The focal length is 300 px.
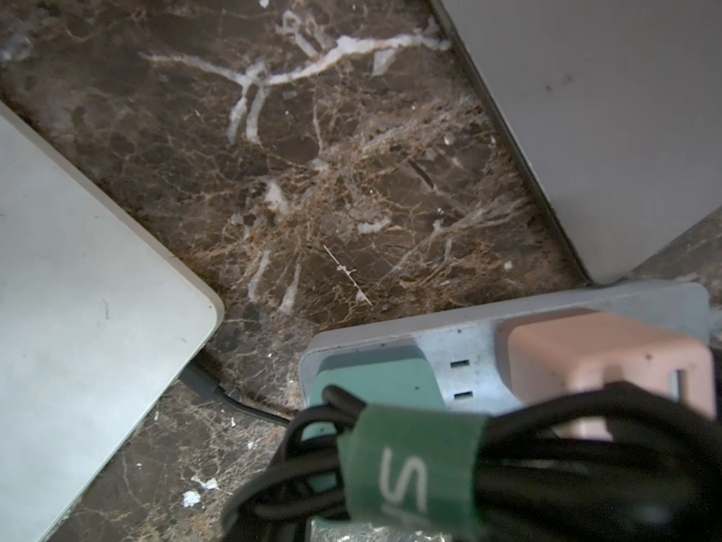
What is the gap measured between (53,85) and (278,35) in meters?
0.099

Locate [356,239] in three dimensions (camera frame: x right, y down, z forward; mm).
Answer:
(-2, -14, 144)

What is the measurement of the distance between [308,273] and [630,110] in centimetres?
15.7

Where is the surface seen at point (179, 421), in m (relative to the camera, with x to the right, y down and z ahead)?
(-0.089, 0.069, 0.154)

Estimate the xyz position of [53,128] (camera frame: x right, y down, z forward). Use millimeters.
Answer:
(-134, -58, 140)

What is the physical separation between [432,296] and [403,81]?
94mm

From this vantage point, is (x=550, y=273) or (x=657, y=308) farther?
(x=550, y=273)

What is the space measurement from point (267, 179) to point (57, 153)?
8.4 centimetres

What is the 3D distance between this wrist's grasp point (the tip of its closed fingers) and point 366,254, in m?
0.076

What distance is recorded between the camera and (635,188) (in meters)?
0.128

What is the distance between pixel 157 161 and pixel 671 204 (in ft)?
0.760

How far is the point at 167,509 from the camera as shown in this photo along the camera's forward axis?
0.160 metres

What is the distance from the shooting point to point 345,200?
5.59 inches

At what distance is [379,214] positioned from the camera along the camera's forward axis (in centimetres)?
14.3

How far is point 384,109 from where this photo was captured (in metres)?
0.137

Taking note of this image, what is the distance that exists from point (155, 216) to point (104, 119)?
43mm

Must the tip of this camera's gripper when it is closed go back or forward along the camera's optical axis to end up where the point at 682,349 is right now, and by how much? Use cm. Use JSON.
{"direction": "back", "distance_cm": 2.0}

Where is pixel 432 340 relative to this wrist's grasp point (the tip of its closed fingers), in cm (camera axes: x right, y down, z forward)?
(2.3, -2.4, 2.5)

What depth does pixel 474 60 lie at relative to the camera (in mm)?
122

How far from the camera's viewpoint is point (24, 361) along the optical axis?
13.7 cm

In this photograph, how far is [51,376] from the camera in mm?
137

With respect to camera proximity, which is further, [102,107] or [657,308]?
[102,107]

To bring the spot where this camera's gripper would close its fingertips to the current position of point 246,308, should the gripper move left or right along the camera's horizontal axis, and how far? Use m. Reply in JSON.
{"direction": "left", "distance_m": 0.060}

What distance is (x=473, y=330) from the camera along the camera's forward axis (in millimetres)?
120
